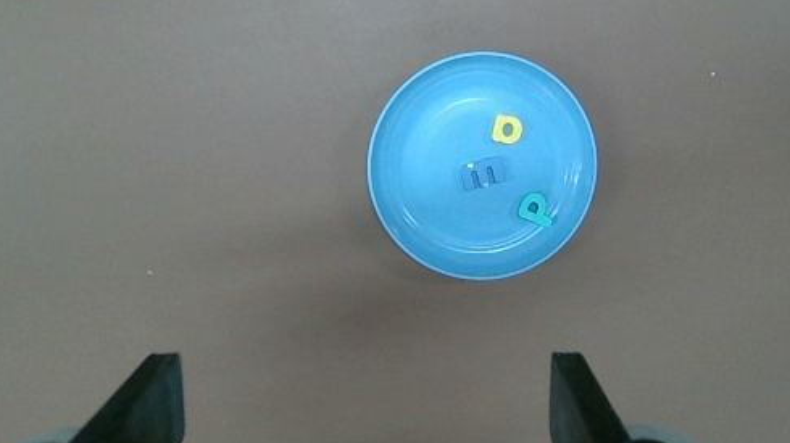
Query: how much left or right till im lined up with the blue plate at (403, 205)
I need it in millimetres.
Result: 6 millimetres right.
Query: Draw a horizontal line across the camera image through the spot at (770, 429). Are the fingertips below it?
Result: No.
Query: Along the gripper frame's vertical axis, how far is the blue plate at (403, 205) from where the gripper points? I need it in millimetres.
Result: 37 millimetres down.
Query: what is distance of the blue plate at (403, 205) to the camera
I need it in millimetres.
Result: 549 millimetres.
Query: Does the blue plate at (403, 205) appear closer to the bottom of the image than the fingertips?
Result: No.
